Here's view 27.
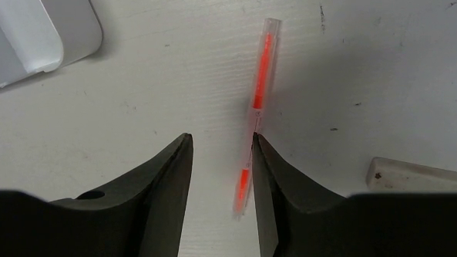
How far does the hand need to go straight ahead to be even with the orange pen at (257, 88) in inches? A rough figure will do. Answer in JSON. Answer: {"result_in": 2}
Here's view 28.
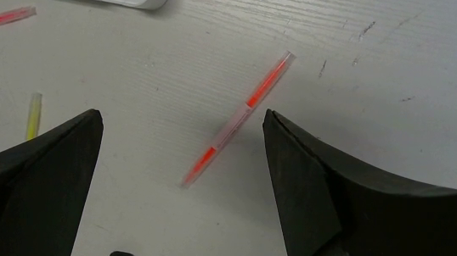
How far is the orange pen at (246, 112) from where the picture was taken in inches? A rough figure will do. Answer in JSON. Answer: {"result_in": 11}
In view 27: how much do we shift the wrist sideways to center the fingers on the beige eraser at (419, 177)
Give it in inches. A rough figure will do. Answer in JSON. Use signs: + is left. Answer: {"left_in": -5}
